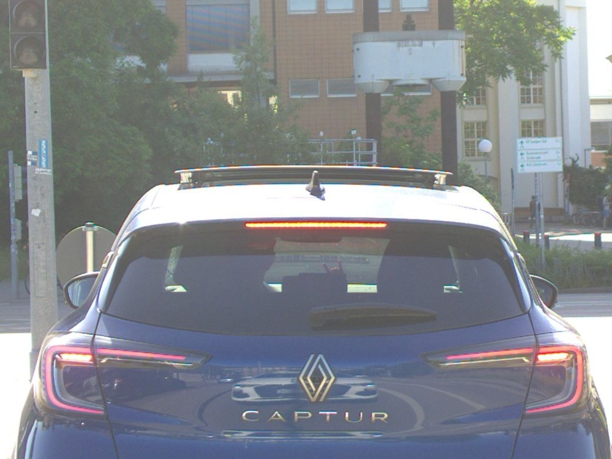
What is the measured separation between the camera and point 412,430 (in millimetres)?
4882

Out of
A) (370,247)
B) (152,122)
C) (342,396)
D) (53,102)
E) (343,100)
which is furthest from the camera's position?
(343,100)

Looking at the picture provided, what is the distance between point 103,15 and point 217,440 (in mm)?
50133

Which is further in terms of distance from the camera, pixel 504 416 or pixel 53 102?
pixel 53 102

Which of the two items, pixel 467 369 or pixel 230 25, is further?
pixel 230 25

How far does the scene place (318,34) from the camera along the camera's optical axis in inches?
3127

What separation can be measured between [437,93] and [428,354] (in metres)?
62.4

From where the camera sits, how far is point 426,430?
488 cm

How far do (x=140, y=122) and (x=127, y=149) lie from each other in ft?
26.1

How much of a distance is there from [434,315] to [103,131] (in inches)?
1953

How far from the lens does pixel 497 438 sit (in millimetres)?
4898

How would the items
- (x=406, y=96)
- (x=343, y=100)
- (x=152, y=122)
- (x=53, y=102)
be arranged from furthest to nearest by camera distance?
(x=343, y=100) > (x=406, y=96) > (x=152, y=122) > (x=53, y=102)

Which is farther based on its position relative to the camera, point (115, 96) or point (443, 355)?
point (115, 96)

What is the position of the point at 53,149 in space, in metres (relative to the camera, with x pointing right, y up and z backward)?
(-7.31, 2.31, -53.48)

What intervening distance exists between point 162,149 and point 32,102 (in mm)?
4164

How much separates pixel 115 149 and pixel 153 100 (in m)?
11.3

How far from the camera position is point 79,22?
54.1m

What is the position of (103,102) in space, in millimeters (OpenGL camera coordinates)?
(-5809, 3622, -52853)

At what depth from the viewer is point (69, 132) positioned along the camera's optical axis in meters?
61.7

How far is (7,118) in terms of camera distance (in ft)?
170

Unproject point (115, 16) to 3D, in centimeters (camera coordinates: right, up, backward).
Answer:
(-565, 629, -5454)

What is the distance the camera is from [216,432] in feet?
16.0

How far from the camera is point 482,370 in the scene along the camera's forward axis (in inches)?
194
